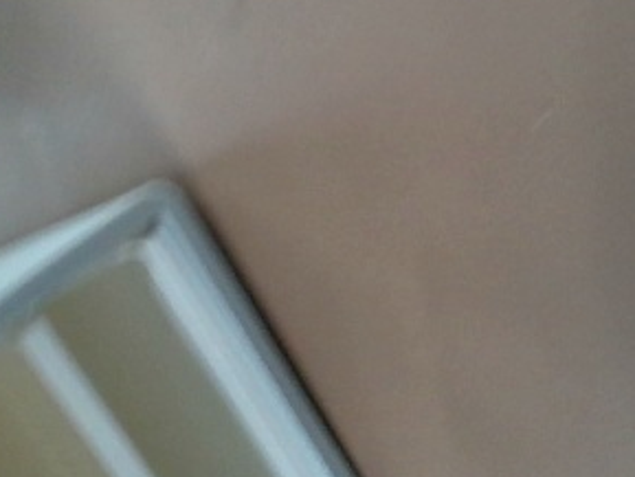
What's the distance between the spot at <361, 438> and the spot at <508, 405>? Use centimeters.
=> 9.9
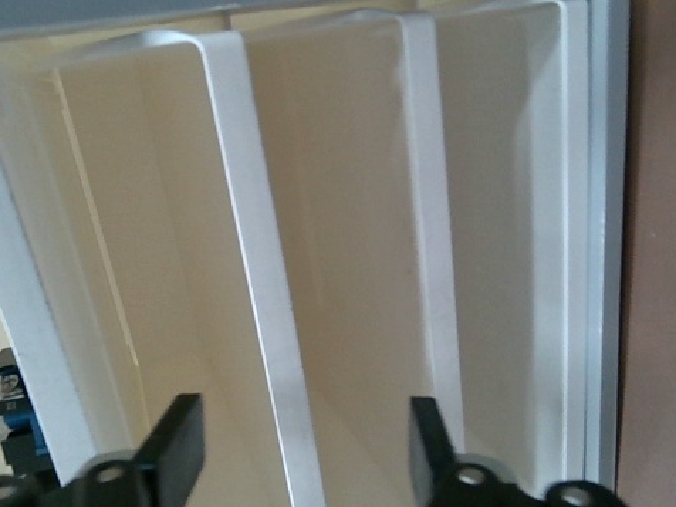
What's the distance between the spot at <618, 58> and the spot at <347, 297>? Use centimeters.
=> 13.9
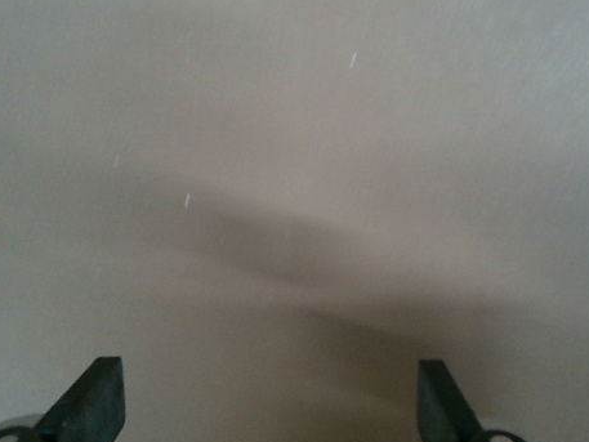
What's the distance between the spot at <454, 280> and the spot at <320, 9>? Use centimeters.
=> 13.5
